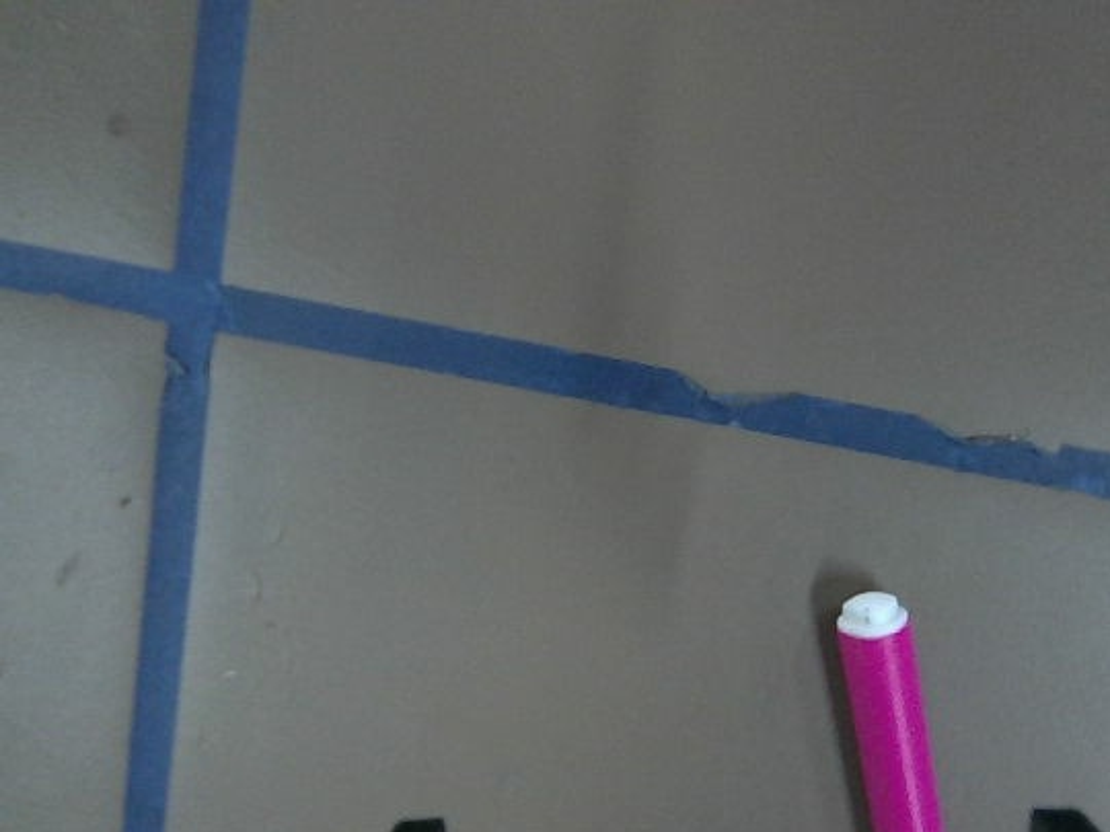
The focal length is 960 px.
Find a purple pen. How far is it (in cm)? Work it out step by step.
Position in the image: (874, 631)
Endpoints: (868, 797), (933, 785)
Size in pixels = √((933 − 868)² + (797 − 785)²) = 66 px
Actual size ≈ 1.4 cm
Distance = focal length × actual size ÷ size in pixels = 960 × 1.4 ÷ 66 = 20.4 cm
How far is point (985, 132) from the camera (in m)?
0.193
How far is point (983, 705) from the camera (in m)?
0.219
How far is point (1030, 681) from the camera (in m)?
0.218
